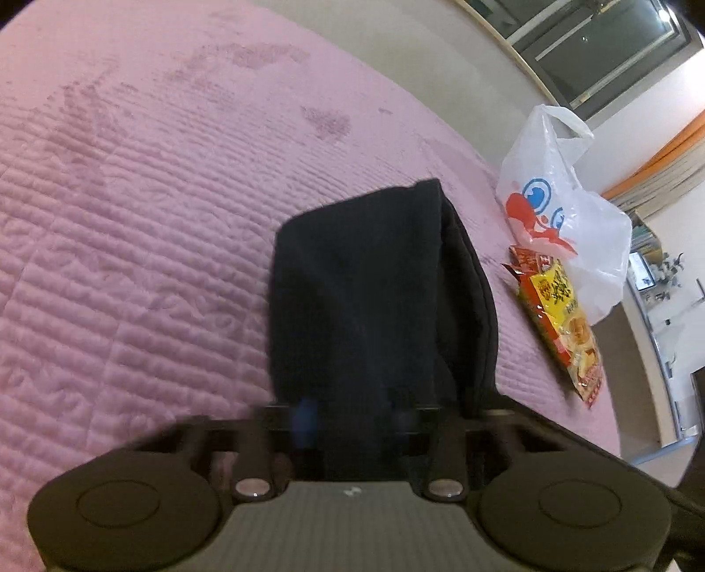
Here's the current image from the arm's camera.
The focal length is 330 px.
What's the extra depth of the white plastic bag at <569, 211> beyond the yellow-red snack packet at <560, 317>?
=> 176 millimeters behind.
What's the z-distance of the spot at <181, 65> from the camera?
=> It's 224 millimeters away.
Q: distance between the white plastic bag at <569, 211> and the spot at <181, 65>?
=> Straight line: 719 millimeters.
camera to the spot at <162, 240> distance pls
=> About 151 millimeters from the camera.
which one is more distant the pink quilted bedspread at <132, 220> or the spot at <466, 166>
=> My answer is the spot at <466, 166>.
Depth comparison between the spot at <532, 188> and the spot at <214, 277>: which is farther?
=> The spot at <532, 188> is farther.
